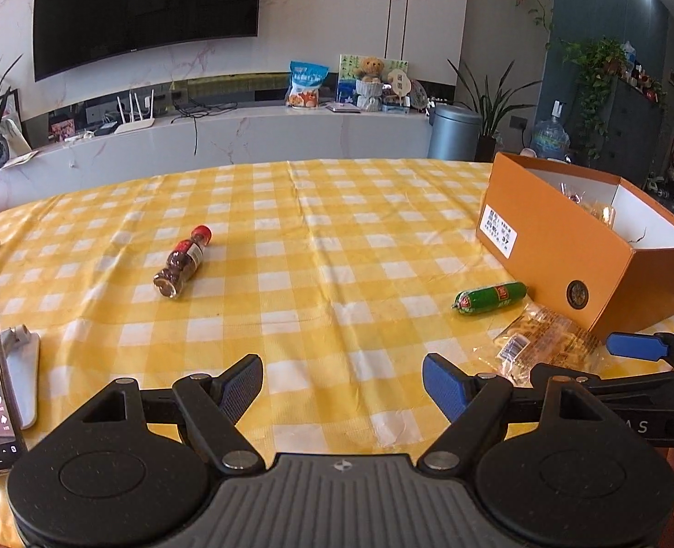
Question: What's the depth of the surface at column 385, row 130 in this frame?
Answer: 5 feet

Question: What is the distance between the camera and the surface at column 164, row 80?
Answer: 4 feet

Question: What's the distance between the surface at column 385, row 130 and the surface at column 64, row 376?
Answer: 5 feet

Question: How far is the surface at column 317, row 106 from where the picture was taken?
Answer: 5 feet

